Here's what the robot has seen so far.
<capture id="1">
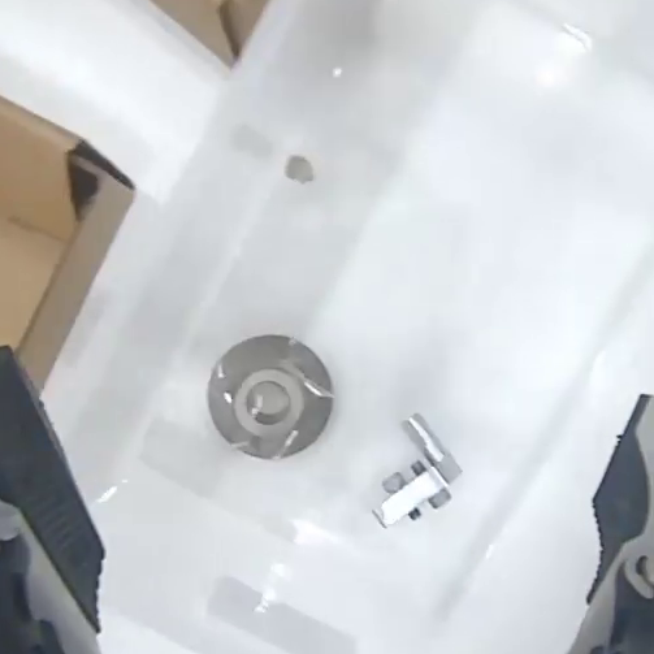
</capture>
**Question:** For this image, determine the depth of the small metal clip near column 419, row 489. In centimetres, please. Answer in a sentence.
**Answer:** In camera coordinates, the small metal clip near column 419, row 489 has a depth of 27.7 cm.

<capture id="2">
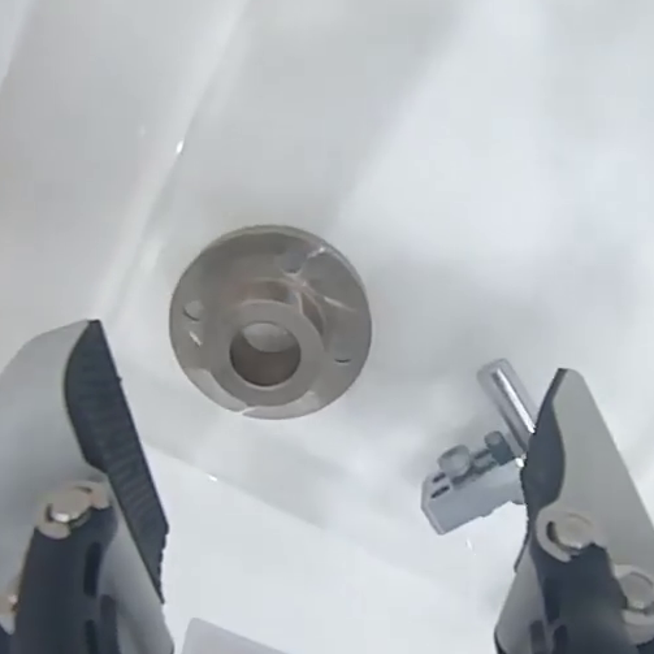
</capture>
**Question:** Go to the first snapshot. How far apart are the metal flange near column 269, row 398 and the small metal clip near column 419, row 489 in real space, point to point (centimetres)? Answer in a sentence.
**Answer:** A straight line from the metal flange near column 269, row 398 to the small metal clip near column 419, row 489 would be 7.8 cm long.

